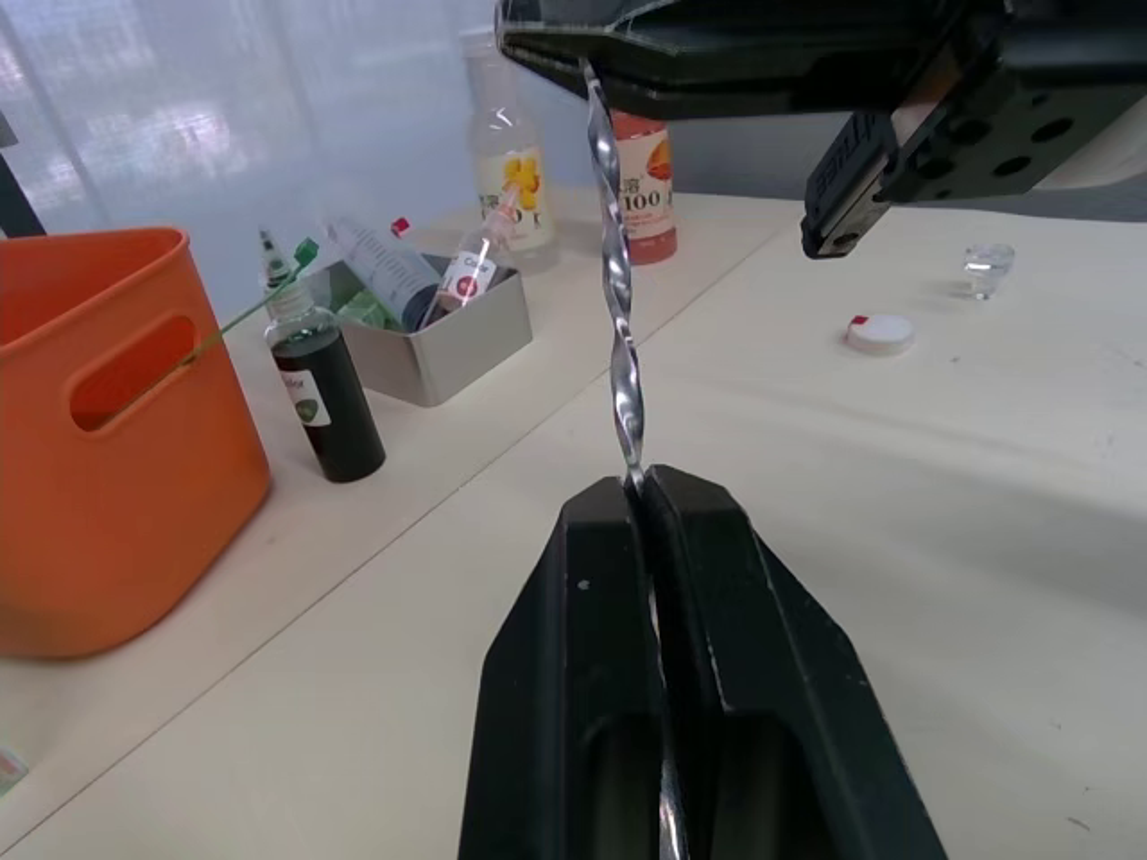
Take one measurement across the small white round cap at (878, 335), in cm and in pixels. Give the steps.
Real size ≈ 3.9 cm
Edges: (845, 335), (913, 335)
Size in the image = 913 − 845 = 68 px
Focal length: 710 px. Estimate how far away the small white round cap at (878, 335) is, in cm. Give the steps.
Depth = focal length × real size / size in the image = 710 × 3.9 / 68 = 40.7 cm
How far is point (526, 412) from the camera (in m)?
0.447
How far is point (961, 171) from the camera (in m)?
0.124
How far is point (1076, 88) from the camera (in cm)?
10.6
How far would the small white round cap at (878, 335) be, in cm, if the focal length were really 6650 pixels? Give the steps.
Depth = focal length × real size / size in the image = 6650 × 3.9 / 68 = 381.4 cm
